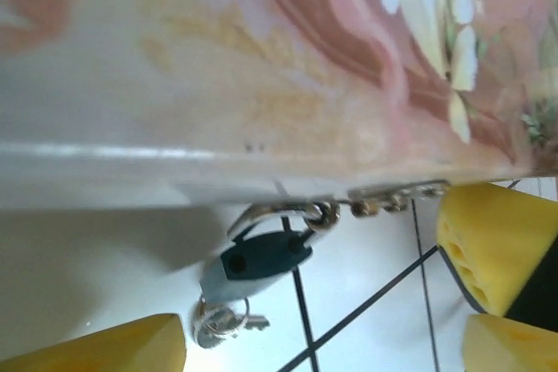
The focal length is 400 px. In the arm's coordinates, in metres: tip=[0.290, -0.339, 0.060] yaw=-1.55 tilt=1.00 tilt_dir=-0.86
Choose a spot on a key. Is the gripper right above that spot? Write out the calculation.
Key: at (227, 323)
Spot straight below the gripper: (205, 307)
Offset right in the image ≈ 0.010 m
Offset up in the image ≈ -0.007 m
Image right, in the arm's axes = (cos(yaw), sin(yaw)) = (cos(-1.55), sin(-1.55)) = (0.021, -1.000)
Image up, in the arm's axes = (-sin(yaw), cos(yaw)) = (1.000, 0.021)
Move = offset right × image right + offset up × image up = 0.010 × (0.021, -1.000) + (-0.007) × (1.000, 0.021) = (-0.007, -0.010) m
Target = tip + move = (0.290, -0.339) + (-0.007, -0.010) = (0.283, -0.349) m
Distance to move = √((-0.007)² + (-0.010)²) = 0.012 m
Lined up (within 0.02 m)? 0.012 < 0.02, so yes
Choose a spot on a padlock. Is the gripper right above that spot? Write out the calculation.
Padlock: at (254, 254)
Spot straight below the gripper: (205, 307)
Offset right in the image ≈ -0.003 m
Offset up in the image ≈ 0.017 m
Image right, in the arm's axes = (cos(yaw), sin(yaw)) = (cos(-1.55), sin(-1.55)) = (0.021, -1.000)
Image up, in the arm's axes = (-sin(yaw), cos(yaw)) = (1.000, 0.021)
Move = offset right × image right + offset up × image up = -0.003 × (0.021, -1.000) + 0.017 × (1.000, 0.021) = (0.017, 0.003) m
Target = tip + move = (0.290, -0.339) + (0.017, 0.003) = (0.307, -0.336) m
Distance to move = √(0.017² + 0.003²) = 0.017 m
Lined up (within 0.02 m)? 0.017 < 0.02, so yes
